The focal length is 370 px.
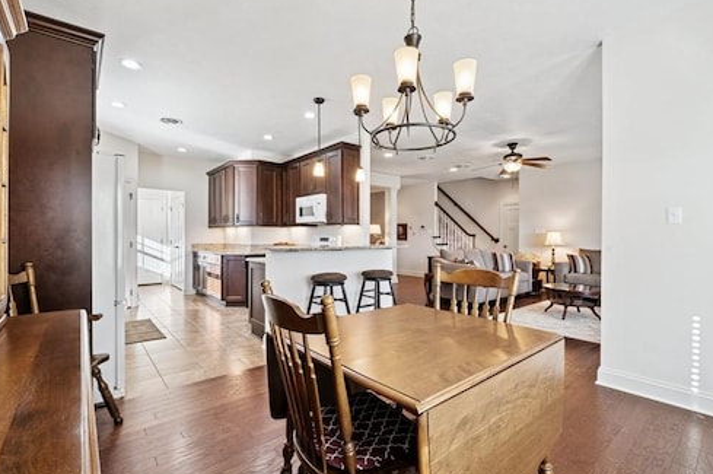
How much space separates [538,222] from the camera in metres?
8.04

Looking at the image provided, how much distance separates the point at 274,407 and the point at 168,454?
0.77 m

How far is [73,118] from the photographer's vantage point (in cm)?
231

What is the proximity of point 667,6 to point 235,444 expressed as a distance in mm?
3806

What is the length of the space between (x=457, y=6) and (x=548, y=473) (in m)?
2.70

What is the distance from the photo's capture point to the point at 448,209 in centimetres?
1097

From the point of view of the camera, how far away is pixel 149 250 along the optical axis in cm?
837

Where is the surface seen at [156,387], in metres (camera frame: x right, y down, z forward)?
(-1.47, 1.11, 2.71)

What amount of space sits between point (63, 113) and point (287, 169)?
440 cm

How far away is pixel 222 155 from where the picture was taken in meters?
6.99

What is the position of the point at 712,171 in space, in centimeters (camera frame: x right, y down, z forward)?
(227, -42, 237)

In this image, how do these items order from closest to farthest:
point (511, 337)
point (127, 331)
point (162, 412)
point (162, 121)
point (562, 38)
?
point (511, 337), point (162, 412), point (562, 38), point (127, 331), point (162, 121)

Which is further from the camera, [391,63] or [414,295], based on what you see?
[414,295]

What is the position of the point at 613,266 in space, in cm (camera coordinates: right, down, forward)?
(192, 22, 277)

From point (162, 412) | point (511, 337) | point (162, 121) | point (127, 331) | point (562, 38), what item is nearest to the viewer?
point (511, 337)

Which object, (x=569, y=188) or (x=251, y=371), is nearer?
(x=251, y=371)

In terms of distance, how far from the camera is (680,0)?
2.42 m

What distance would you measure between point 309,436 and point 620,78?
3208 mm

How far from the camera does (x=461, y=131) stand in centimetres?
549

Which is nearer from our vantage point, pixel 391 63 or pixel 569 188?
pixel 391 63

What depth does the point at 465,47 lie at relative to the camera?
303cm

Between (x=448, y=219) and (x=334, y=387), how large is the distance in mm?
9884

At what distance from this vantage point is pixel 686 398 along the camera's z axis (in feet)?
7.95
